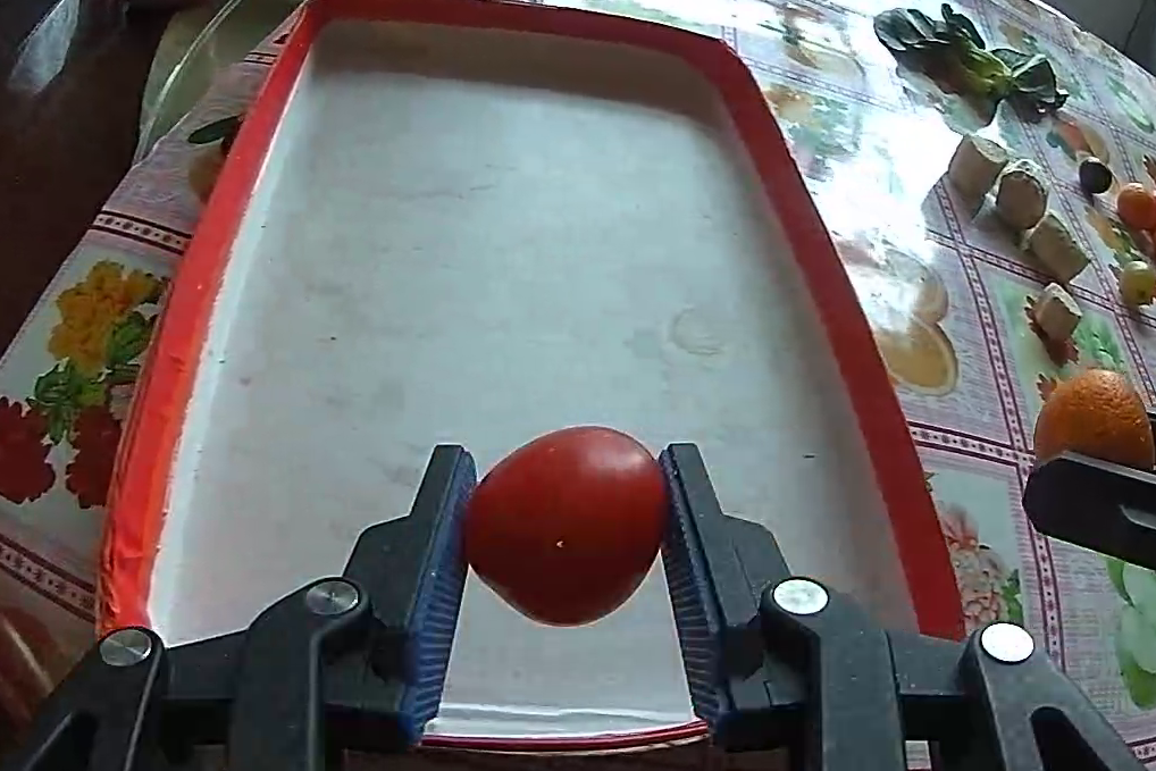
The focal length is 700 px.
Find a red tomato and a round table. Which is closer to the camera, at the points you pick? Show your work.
Red tomato: pixel (568, 527), depth ≈ 10.1 cm
Round table: pixel (881, 130), depth ≈ 37.3 cm
Comparison: 10.1 < 37.3
Closer to the camera: red tomato
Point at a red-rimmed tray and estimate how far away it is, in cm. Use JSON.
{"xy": [234, 177], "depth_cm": 21.0}
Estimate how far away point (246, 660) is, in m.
0.065
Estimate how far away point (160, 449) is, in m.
0.151
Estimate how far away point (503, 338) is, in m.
0.219
